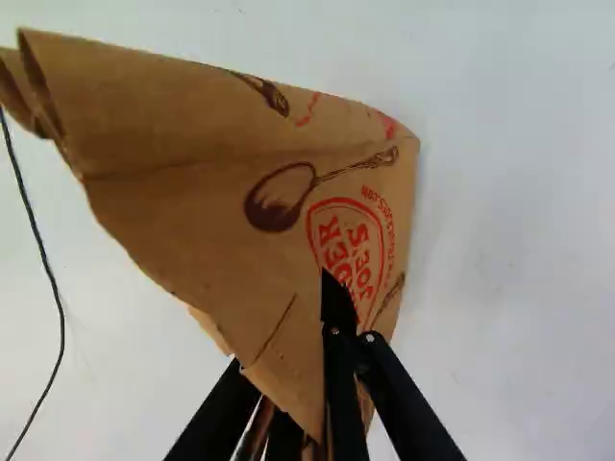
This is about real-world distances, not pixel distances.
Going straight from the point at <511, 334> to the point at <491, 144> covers 31.2 centimetres.
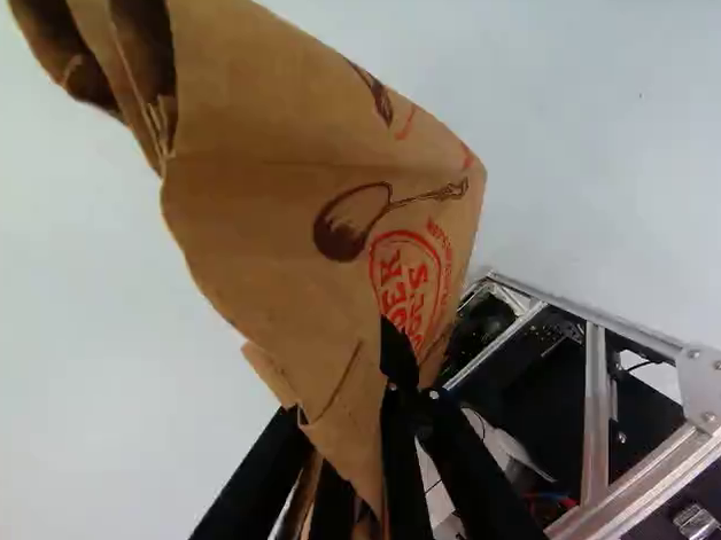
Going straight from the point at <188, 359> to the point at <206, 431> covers 23.2 centimetres.
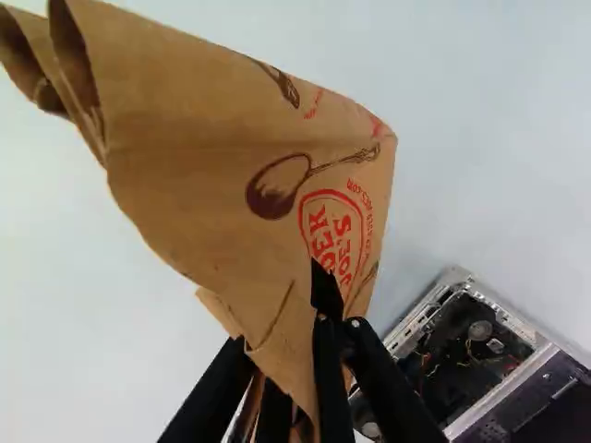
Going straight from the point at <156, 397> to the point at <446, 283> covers 98.0 centimetres.
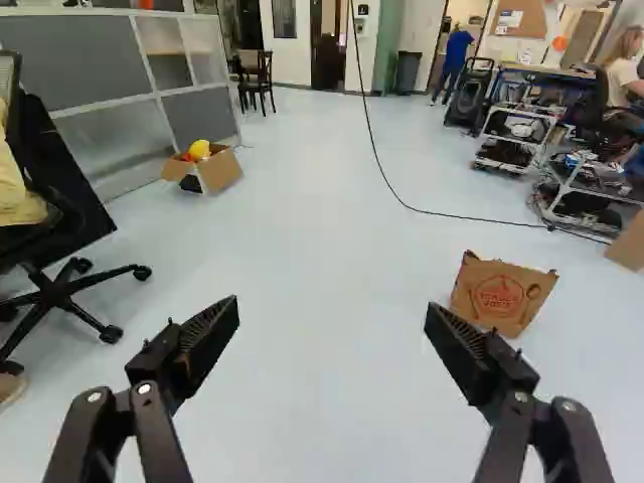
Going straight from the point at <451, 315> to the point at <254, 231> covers 162.9 centimetres.
